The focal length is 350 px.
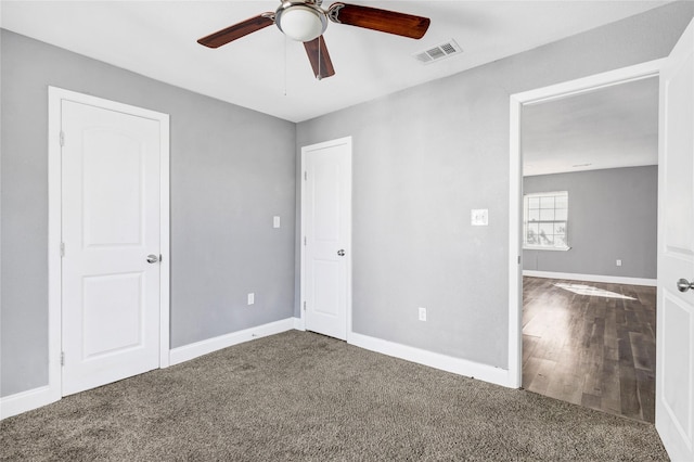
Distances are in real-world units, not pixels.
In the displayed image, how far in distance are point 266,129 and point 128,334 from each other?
7.96ft

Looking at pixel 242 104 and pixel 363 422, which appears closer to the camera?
pixel 363 422

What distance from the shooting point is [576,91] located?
2.40 metres

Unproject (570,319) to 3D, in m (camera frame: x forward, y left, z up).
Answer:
(4.62, -2.93, -1.16)

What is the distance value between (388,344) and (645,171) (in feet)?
24.1

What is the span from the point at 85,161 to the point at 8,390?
63.4 inches

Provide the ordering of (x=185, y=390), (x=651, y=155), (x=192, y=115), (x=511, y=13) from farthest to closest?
(x=651, y=155) → (x=192, y=115) → (x=185, y=390) → (x=511, y=13)

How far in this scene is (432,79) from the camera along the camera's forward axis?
10.1 ft

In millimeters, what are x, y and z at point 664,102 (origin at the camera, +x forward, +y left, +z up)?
(2018, -1814, 735)

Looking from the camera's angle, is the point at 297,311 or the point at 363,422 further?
the point at 297,311

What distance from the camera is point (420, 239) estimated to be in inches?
126

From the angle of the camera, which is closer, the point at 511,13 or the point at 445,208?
the point at 511,13

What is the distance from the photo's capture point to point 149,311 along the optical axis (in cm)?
299

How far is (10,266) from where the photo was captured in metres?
2.29

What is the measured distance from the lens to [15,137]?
2320 mm

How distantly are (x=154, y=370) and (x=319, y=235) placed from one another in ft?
6.63

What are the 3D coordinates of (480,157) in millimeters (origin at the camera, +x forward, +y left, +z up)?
(2822, -1072, 586)

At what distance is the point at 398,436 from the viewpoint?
2.04 m

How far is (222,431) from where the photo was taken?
210 centimetres

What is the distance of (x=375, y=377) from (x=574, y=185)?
757 centimetres

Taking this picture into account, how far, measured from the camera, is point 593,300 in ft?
19.0

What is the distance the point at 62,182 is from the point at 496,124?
3.23 meters

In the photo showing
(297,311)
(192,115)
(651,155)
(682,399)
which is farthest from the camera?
(651,155)
